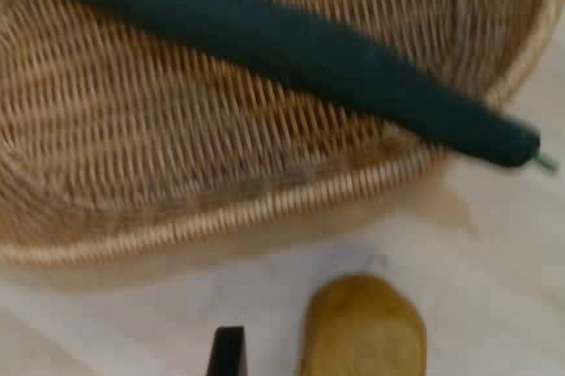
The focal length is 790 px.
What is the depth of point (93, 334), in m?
0.408
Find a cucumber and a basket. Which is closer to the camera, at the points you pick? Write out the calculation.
Cucumber: pixel (272, 35), depth ≈ 35.3 cm
Basket: pixel (47, 159), depth ≈ 43.6 cm
Depths: 35.3 < 43.6
Closer to the camera: cucumber
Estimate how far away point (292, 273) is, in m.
0.397
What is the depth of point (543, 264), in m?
0.373
